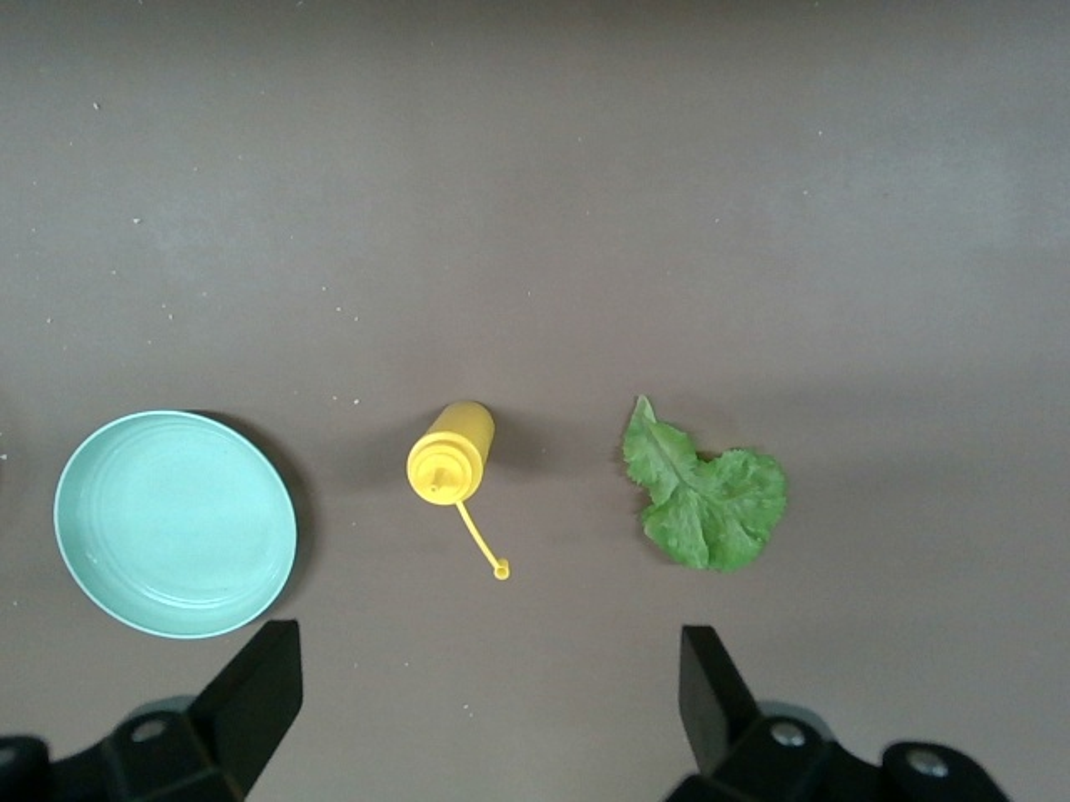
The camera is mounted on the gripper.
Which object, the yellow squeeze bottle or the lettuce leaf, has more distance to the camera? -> the lettuce leaf
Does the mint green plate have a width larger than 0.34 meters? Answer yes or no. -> no
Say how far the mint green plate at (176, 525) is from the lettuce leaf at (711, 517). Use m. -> 0.457 meters
